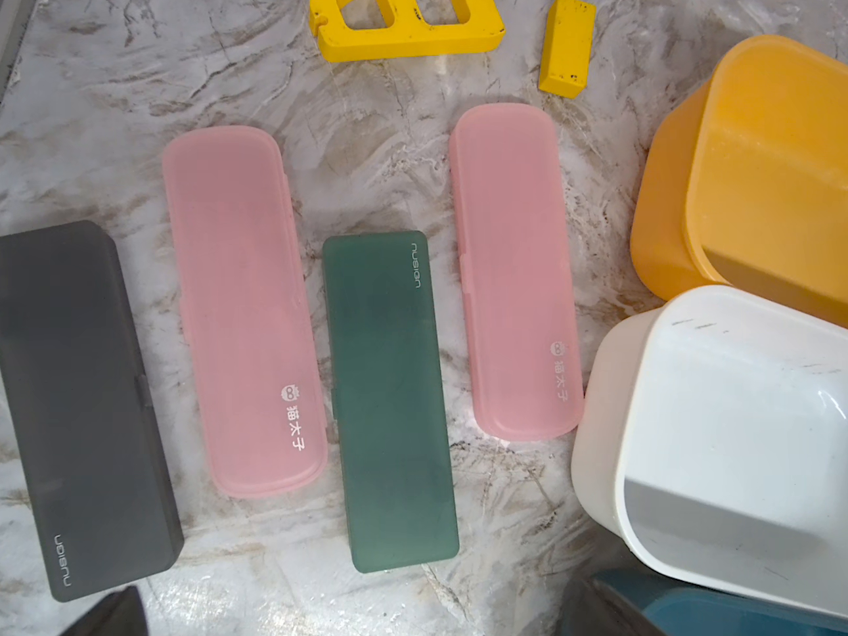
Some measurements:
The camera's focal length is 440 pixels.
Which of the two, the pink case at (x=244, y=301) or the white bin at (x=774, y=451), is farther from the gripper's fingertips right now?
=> white bin
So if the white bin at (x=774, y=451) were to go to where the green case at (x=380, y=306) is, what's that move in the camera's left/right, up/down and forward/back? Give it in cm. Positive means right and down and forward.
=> (-30.3, -9.6, -5.6)
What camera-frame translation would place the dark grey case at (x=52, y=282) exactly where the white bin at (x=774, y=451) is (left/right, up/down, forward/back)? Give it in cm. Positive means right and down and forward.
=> (49.0, 10.6, 8.5)
